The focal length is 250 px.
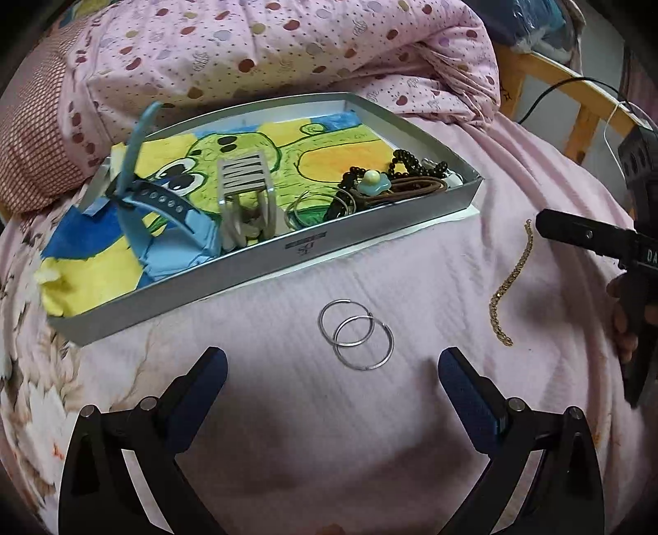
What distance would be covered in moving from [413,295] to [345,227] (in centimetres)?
5.6

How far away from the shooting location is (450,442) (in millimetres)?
91

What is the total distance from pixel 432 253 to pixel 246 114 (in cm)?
28.2

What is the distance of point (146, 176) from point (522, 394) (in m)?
0.387

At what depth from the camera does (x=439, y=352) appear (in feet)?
0.396

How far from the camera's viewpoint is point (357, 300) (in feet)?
0.459

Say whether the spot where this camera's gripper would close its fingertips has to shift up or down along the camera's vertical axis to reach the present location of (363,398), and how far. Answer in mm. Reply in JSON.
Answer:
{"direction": "down", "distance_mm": 21}

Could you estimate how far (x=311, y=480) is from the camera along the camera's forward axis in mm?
82

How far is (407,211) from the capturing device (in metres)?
0.155

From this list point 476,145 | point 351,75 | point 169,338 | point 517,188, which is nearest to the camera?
point 169,338

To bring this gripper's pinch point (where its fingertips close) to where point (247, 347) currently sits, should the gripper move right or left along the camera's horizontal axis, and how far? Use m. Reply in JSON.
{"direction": "left", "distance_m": 0.042}

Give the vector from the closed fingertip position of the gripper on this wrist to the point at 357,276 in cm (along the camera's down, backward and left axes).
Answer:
(-3.5, -1.9, -1.6)

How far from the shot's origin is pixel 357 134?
27.0 cm

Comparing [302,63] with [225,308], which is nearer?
[225,308]

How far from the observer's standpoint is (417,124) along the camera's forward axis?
12.14 inches

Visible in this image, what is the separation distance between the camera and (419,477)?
0.266ft

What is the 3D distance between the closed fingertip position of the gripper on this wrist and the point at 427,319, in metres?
0.056

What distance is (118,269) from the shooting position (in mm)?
143

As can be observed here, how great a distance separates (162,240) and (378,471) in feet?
0.583

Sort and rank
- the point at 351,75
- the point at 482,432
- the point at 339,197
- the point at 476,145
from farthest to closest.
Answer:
the point at 351,75, the point at 476,145, the point at 339,197, the point at 482,432

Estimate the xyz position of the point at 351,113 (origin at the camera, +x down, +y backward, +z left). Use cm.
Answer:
(-22.9, -30.0, -2.9)

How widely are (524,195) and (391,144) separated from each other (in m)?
0.168

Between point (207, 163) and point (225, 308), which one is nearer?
point (225, 308)

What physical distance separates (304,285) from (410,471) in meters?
0.113

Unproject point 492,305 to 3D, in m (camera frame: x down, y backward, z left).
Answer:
(0.018, -0.137, -0.104)

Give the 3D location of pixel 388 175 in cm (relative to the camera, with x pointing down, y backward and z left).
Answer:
(-8.2, -18.8, -4.7)

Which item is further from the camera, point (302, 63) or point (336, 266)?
point (302, 63)
